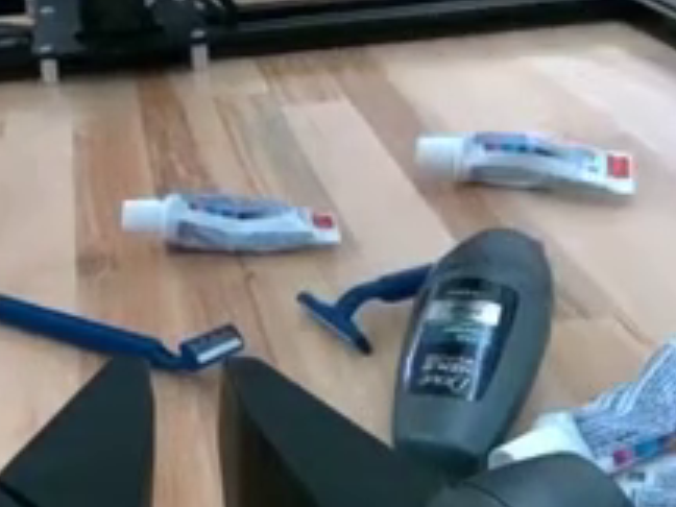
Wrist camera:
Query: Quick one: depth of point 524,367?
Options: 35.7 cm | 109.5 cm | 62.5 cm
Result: 35.7 cm
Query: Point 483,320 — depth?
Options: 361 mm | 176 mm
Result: 361 mm
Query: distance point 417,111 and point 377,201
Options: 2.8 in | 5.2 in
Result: 5.2 in
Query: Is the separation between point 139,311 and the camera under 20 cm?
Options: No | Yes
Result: No
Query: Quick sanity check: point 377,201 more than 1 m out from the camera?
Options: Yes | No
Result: No
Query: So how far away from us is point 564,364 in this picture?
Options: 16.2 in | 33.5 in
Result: 16.2 in
